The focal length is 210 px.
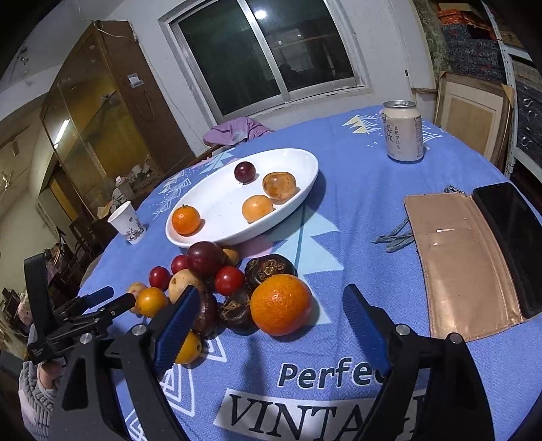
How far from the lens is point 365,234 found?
0.648 feet

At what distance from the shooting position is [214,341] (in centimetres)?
17.0

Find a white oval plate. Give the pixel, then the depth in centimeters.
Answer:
(210, 200), 38.4 centimeters

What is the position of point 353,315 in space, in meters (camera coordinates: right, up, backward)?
(0.042, -0.043, -0.096)

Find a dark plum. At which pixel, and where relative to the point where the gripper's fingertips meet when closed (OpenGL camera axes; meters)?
(205, 259), offset (-0.066, 0.009, -0.064)

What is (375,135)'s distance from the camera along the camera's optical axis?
36.3cm

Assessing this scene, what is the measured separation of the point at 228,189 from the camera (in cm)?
39.0

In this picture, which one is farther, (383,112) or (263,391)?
(383,112)

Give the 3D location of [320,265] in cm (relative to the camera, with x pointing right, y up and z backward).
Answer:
(4.6, -3.2, -19.3)

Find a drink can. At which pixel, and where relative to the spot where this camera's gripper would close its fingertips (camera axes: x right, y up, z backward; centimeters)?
[403,130], offset (18.7, 18.0, -10.0)

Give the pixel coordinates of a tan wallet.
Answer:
(464, 264)

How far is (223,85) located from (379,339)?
170.2 centimetres

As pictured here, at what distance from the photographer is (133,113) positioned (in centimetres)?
91.3

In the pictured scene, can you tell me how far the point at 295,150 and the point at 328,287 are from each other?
0.257 m

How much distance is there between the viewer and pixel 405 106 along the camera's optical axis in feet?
0.694

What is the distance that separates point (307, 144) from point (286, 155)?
112mm

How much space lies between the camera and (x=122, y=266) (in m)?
0.350

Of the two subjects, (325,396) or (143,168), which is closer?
(325,396)

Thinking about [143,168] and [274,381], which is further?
[143,168]

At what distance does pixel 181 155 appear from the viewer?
4.455ft

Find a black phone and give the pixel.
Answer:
(515, 237)
